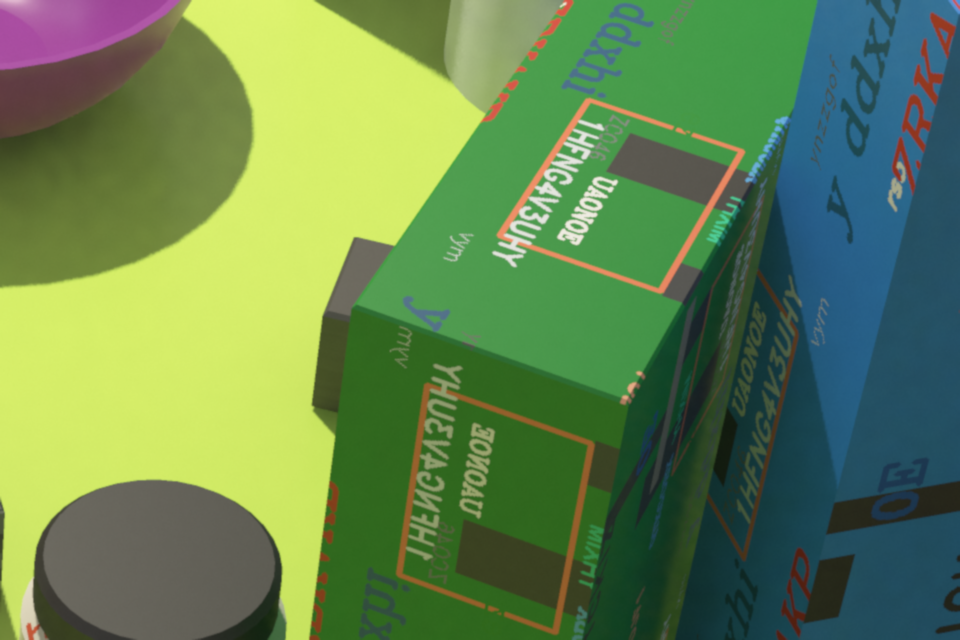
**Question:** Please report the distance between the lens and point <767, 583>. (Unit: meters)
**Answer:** 0.839

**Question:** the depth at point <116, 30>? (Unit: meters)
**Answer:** 1.134

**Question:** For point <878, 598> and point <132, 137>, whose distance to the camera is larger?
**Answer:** point <132, 137>

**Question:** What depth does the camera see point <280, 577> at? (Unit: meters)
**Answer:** 0.835

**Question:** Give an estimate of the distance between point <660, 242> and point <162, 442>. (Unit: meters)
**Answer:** 0.274

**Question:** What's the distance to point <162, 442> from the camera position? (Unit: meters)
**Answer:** 1.010

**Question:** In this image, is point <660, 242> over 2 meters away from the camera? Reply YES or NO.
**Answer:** NO.

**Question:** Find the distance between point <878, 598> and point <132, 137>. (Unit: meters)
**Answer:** 0.373

